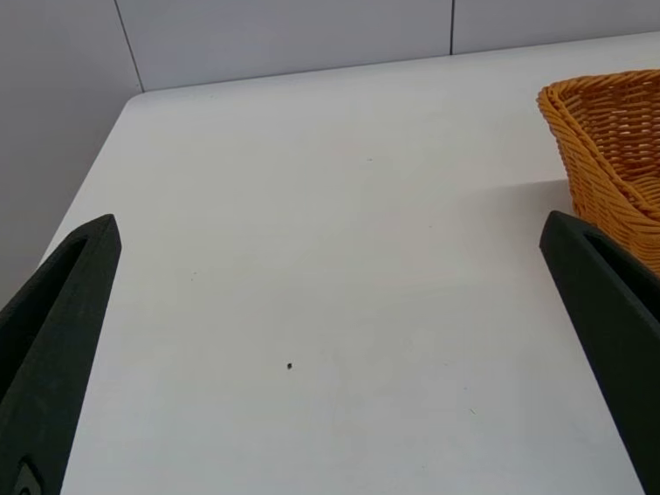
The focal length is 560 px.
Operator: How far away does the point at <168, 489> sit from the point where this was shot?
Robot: 305 mm
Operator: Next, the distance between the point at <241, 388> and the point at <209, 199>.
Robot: 221 mm
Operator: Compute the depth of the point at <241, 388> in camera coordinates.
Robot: 354 mm
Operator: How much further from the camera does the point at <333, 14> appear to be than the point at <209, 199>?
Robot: 154 mm
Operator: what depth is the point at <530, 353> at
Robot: 360 mm
